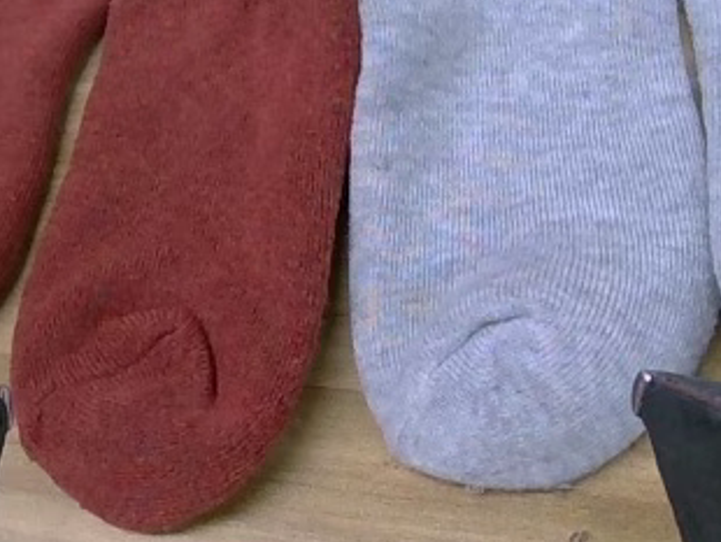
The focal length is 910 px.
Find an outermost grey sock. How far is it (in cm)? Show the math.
Location: (533, 264)
Edges: (352, 156), (699, 126)
Span in the image = sqrt((699 - 352)^2 + (156 - 126)^2) = 348 px
Actual span: about 7.6 cm
Depth = focal length * actual span / span in the image = 910 * 7.6 / 348 = 19.9 cm
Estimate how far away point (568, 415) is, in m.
0.177
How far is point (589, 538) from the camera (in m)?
0.174
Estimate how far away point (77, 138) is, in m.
0.240
